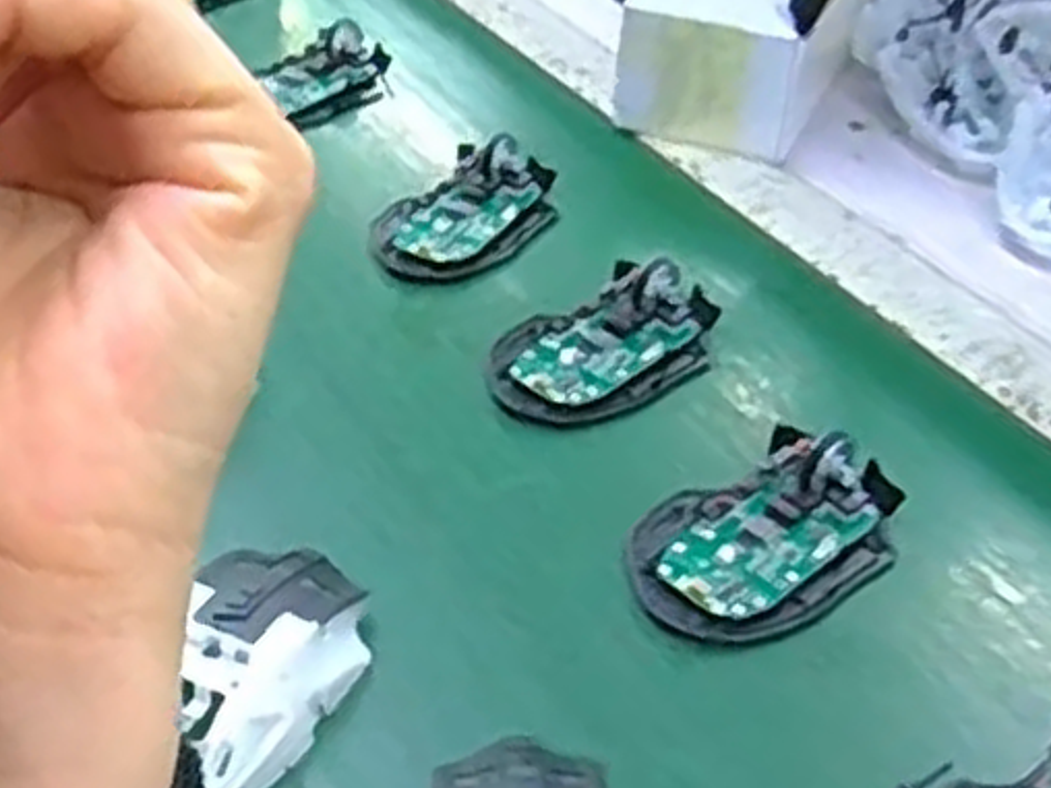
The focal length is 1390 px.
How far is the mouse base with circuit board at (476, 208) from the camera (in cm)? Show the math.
Edges: (396, 278), (535, 157)
True span ≈ 9.4 cm
Span in the image = √((535 − 396)² + (278 − 157)²) = 184 px
Distance = focal length × true span ÷ span in the image = 1390 × 9.4 ÷ 184 = 71.0 cm
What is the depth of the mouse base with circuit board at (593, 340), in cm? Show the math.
Edges: (504, 412), (702, 288)
True span ≈ 10.3 cm
Span in the image = √((702 − 504)² + (412 − 288)²) = 234 px
Distance = focal length × true span ÷ span in the image = 1390 × 10.3 ÷ 234 = 61.2 cm
